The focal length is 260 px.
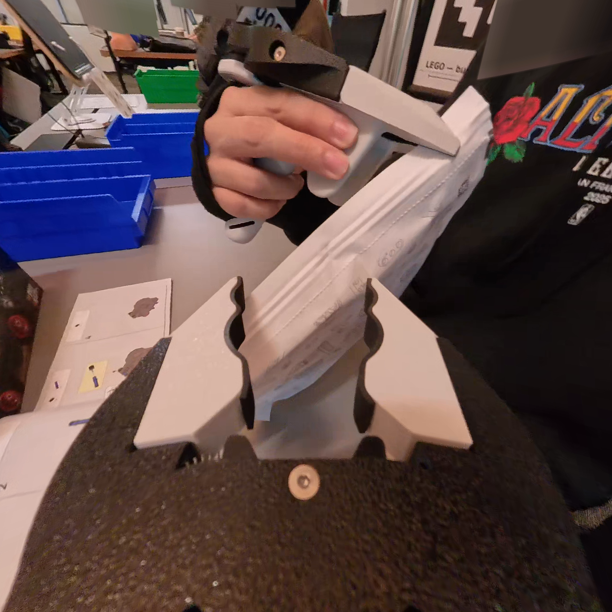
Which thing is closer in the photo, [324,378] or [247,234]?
[247,234]

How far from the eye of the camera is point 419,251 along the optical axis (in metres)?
0.149

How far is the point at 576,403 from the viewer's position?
0.708 feet

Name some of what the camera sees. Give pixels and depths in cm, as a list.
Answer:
- dark set box (16, 334): 29.7 cm
- white paper parts bag (357, 274): 13.3 cm
- table (198, 261): 44.0 cm
- open instruction booklet (109, 334): 33.1 cm

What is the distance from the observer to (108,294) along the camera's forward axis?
0.379 m

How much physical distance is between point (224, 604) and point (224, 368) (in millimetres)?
50

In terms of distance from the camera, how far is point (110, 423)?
6.4cm

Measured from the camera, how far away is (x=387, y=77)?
2.685 metres

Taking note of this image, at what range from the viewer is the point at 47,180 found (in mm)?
504

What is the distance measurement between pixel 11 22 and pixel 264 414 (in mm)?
6336

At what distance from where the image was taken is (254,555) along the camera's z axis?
41 millimetres

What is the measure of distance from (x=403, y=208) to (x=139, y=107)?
1572mm

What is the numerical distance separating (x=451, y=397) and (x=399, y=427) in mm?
19

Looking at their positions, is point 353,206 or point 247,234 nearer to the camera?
point 353,206

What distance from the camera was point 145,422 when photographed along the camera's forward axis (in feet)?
0.211

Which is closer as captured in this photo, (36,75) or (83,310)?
(83,310)

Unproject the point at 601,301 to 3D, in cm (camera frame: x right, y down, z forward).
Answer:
(22.5, -0.3, 19.5)

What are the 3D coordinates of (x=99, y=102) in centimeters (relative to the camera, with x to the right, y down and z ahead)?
(-94.4, -93.0, 117.3)
